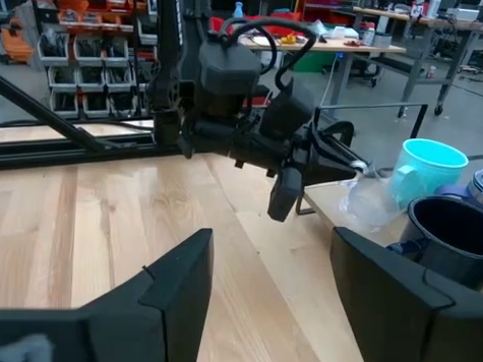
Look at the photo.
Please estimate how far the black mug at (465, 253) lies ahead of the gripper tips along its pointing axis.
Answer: ~6.2in
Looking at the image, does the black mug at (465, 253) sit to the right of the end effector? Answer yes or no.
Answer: yes
